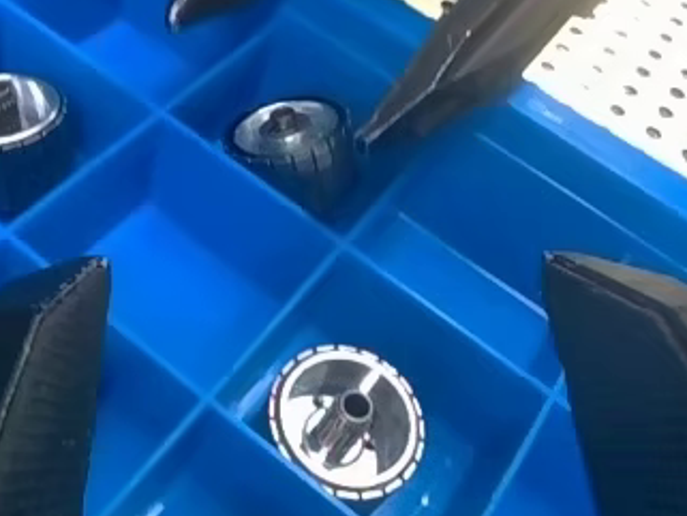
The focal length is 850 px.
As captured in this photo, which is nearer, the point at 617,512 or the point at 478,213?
the point at 617,512

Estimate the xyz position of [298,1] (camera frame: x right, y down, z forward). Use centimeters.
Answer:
(-1.2, -6.9, 22.4)

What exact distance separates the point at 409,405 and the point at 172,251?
0.072 metres

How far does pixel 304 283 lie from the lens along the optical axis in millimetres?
189

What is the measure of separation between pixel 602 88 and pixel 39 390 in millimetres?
320

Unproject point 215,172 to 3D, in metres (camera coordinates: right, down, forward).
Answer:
(-0.032, -0.021, 0.203)

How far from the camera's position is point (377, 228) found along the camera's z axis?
0.228 meters

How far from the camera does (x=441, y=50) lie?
17.7 cm

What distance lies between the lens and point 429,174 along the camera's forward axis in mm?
231

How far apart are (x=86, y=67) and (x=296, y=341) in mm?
87

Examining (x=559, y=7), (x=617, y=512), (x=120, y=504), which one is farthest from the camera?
(x=559, y=7)

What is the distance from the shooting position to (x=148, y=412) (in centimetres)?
17.9

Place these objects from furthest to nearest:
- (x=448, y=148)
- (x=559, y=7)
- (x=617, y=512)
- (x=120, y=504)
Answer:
(x=448, y=148) → (x=559, y=7) → (x=120, y=504) → (x=617, y=512)

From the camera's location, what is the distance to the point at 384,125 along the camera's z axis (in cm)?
17.7

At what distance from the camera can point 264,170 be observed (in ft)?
0.708

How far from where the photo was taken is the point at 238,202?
8.06 inches

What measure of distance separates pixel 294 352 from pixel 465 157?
0.068 meters

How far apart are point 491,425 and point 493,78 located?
0.257ft

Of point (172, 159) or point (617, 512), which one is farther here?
point (172, 159)

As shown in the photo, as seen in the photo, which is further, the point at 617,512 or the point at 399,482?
the point at 399,482

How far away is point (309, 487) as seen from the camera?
16.3 centimetres

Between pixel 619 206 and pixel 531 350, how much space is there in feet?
0.143

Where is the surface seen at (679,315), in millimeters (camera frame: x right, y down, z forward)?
(30, 5, 81)
